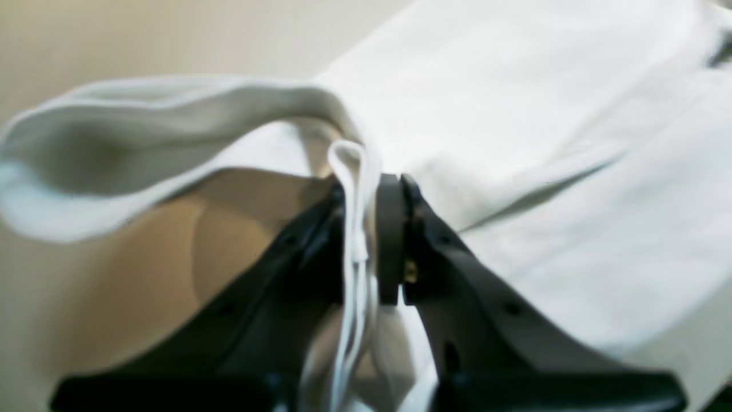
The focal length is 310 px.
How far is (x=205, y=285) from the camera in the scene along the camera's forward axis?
19.2 centimetres

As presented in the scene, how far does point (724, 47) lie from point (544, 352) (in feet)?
0.76

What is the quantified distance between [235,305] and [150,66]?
0.25m

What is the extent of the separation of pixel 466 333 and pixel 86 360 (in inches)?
9.97

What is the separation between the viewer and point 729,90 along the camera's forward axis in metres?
0.16

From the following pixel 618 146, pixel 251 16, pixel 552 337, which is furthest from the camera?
pixel 251 16

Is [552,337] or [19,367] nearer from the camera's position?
[552,337]

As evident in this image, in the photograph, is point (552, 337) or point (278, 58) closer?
point (552, 337)

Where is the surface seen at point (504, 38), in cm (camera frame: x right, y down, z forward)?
(8.2, -10.6, 19.2)

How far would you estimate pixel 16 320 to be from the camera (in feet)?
0.70

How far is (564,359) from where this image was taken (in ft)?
0.17

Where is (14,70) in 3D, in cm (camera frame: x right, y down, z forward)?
(-29.4, -11.4, 24.7)

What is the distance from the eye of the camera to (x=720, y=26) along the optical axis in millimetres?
167

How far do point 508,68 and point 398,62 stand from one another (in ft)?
0.22

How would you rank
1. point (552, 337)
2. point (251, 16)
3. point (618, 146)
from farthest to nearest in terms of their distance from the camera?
point (251, 16)
point (618, 146)
point (552, 337)

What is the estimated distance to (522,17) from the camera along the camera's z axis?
19.3 centimetres

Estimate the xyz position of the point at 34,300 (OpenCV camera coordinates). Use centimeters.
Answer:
(-23.4, 6.3, 21.0)

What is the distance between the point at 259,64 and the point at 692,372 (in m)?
0.31

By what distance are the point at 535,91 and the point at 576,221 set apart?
8.1 centimetres

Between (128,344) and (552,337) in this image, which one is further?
(128,344)

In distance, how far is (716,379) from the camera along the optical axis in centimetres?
15.2

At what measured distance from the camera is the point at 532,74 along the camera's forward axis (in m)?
0.19

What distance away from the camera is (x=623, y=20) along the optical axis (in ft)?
0.60
